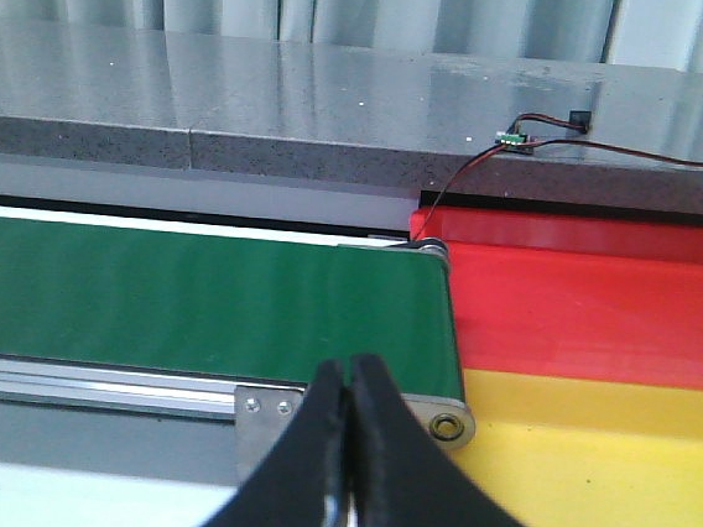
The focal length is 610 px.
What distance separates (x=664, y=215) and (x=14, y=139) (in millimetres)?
621

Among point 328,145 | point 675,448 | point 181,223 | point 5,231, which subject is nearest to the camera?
point 675,448

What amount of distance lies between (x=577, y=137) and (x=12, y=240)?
510 millimetres

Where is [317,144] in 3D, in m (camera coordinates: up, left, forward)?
(0.110, 0.031, 0.556)

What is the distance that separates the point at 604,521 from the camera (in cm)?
31.8

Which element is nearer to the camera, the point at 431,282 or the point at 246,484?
the point at 246,484

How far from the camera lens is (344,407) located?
0.094 metres

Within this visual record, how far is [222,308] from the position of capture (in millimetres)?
347

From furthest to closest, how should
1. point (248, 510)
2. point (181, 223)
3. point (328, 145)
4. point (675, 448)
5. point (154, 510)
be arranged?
point (181, 223) > point (328, 145) > point (675, 448) > point (154, 510) > point (248, 510)

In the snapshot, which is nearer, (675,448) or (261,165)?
(675,448)

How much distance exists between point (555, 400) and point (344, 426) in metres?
0.318

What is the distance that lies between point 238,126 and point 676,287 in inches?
16.71

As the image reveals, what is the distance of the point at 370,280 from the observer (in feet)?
1.266

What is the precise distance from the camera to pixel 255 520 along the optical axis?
0.067 meters

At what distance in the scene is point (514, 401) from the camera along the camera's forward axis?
1.240ft

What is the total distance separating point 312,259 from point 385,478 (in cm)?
33.3

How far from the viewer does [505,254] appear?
58.2 cm

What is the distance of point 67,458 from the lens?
33.5cm

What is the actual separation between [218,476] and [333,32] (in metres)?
0.960

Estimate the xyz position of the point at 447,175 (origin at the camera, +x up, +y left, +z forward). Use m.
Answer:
(0.081, -0.088, 0.559)

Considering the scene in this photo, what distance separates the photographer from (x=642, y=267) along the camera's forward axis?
0.570m

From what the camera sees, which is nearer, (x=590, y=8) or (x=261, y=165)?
(x=261, y=165)

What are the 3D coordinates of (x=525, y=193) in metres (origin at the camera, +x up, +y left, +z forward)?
(0.064, -0.159, 0.560)
